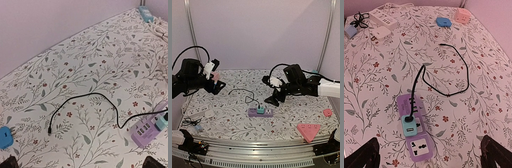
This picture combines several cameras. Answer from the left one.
In the left-right direction, how far is the plug at (164,119) from the fingers, in centimeters? Answer: right: 19.3 cm
How far is the plug at (164,119) from where the picture was taken, in centimeters? Answer: roughly 29.2 cm
